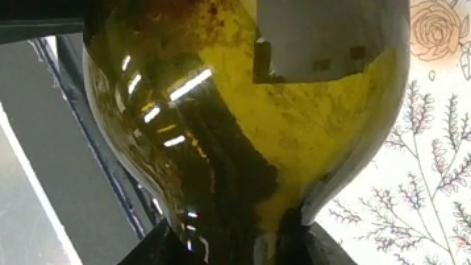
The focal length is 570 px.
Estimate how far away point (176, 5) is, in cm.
10.4
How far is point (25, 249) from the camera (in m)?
0.415
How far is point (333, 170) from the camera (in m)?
0.115
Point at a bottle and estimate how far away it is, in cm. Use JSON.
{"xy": [247, 27], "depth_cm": 10.3}
